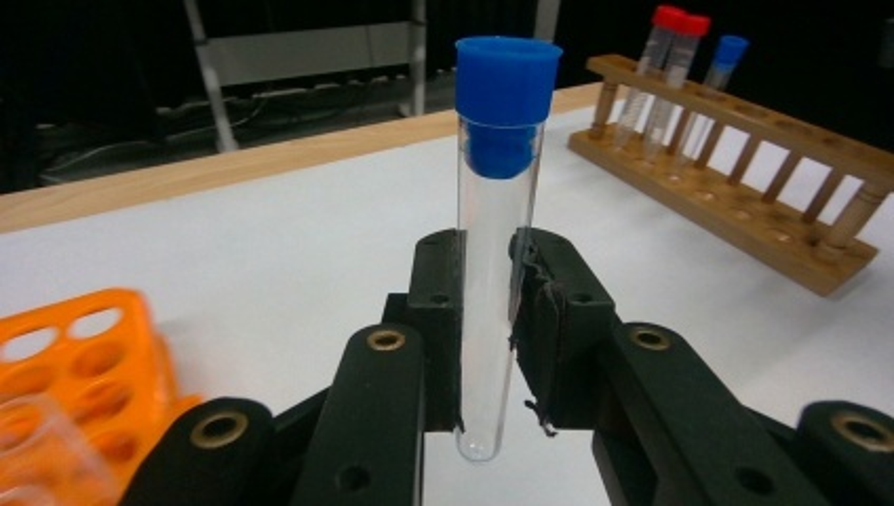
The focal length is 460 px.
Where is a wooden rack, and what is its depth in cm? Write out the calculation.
Location: (810, 249)
Opposite edges: (592, 128), (861, 226)
Apparent size = √((861 - 592)² + (226 - 128)²) = 286 px
Actual size ≈ 21.3 cm
Distance = focal length · actual size / apparent size = 460 · 21.3 / 286 = 34.3 cm
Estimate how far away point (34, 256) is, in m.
0.28
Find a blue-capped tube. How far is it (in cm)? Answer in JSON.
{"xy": [507, 66], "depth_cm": 5.6}
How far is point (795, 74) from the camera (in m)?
0.86
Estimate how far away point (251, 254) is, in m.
0.30
